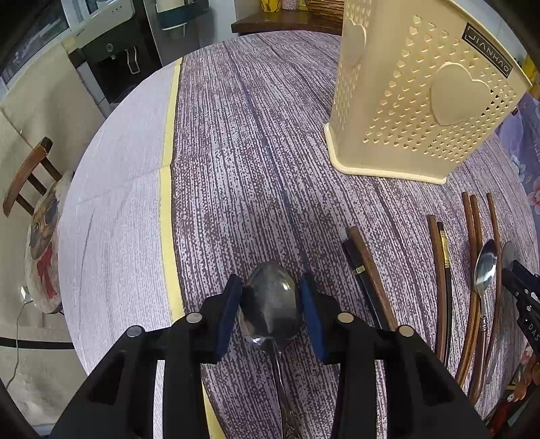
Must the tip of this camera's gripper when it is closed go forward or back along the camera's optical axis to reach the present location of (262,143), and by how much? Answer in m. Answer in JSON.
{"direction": "forward", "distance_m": 0.038}

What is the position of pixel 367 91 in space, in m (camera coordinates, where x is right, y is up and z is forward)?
(0.053, 0.074, 0.087)

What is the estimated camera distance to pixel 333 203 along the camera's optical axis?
0.481 feet

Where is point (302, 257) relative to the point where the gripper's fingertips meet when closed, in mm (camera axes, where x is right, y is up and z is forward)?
(21, 15, 2)

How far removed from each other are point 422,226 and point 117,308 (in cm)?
25.4

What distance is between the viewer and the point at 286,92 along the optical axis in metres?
0.200

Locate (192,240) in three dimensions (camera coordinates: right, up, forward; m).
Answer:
(-0.055, -0.010, 0.138)

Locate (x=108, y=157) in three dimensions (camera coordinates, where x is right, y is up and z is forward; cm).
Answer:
(-18.8, 8.1, 17.6)

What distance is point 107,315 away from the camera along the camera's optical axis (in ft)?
0.377

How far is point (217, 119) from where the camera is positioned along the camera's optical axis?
0.609 feet

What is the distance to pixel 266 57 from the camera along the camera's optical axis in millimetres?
246

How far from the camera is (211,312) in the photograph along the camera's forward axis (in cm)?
7.9

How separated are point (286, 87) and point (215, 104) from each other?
8.5 cm

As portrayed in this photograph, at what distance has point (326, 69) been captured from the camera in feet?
0.741

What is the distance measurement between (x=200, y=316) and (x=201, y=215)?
0.087 m

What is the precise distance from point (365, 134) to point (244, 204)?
0.322 ft

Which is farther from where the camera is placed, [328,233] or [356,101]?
[328,233]

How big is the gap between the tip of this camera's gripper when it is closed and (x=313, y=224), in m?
0.048

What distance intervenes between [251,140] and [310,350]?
16.7cm

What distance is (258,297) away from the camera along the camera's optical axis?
107 millimetres

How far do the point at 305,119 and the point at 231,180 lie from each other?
0.320 feet

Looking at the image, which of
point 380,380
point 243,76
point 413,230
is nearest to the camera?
point 380,380

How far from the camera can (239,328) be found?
117 mm

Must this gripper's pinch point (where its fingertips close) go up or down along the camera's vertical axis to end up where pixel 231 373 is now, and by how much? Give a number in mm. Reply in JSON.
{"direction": "down", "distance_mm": 58}

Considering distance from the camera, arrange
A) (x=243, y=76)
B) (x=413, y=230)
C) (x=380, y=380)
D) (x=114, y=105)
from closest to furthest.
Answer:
(x=380, y=380), (x=413, y=230), (x=243, y=76), (x=114, y=105)

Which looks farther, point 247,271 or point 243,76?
point 243,76

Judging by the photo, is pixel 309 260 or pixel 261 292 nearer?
pixel 261 292
